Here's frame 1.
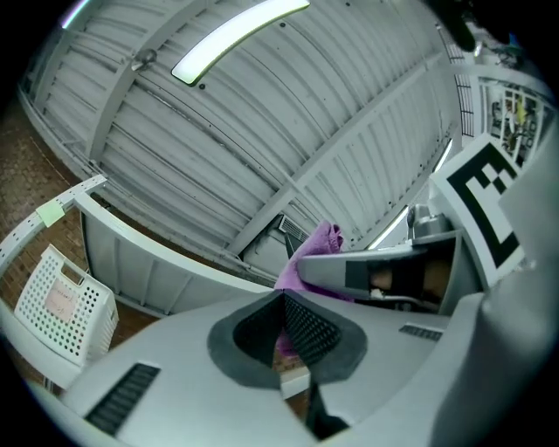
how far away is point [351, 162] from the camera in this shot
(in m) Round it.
1.5
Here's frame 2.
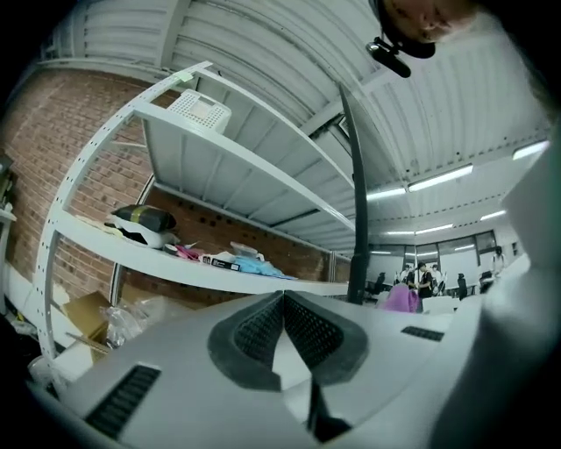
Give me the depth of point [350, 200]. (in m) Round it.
1.3
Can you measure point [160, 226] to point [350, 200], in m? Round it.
1.5
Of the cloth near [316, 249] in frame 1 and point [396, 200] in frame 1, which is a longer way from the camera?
point [396, 200] in frame 1
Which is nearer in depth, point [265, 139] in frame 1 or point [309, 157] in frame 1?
point [265, 139] in frame 1
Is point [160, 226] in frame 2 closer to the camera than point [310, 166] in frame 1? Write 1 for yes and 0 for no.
1
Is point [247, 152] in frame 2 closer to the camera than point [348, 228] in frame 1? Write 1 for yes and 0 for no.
1
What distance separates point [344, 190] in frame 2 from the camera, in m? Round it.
1.2
